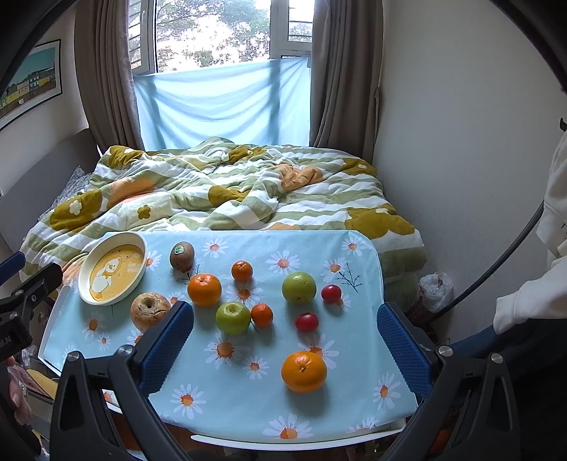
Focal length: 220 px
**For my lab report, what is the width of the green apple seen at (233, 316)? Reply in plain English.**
I'd put it at 50 millimeters.

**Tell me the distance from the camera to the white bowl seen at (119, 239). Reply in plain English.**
Close to 410 millimeters.

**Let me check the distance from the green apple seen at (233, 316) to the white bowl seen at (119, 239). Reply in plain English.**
Somewhere around 363 millimeters.

